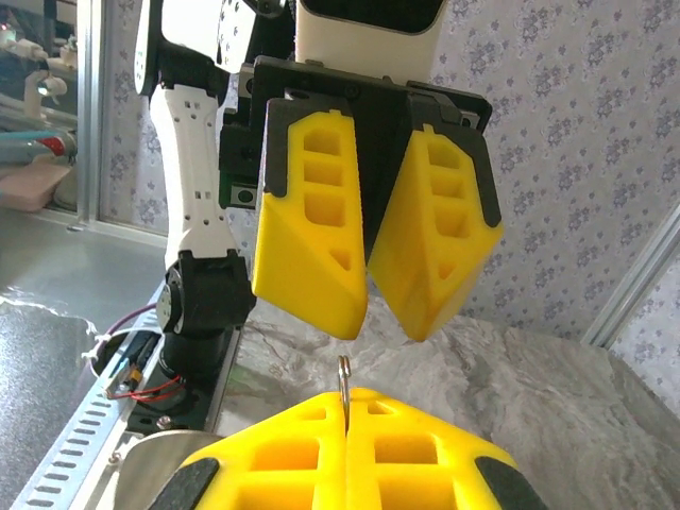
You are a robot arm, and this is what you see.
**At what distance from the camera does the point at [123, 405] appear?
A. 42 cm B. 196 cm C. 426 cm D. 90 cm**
A

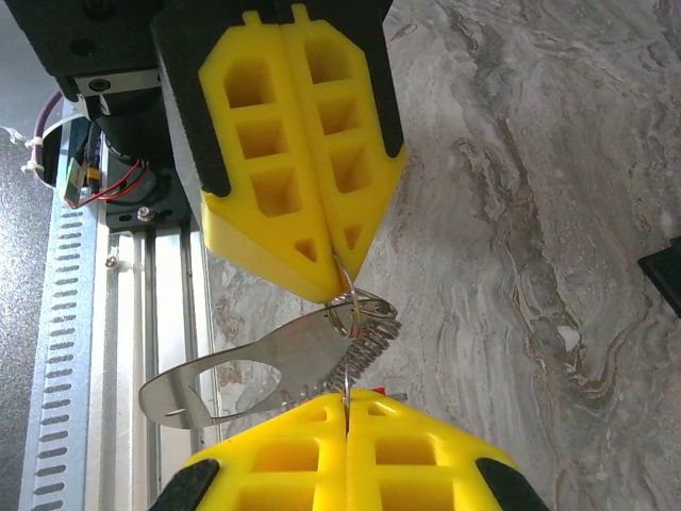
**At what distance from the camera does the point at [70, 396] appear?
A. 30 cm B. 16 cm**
A

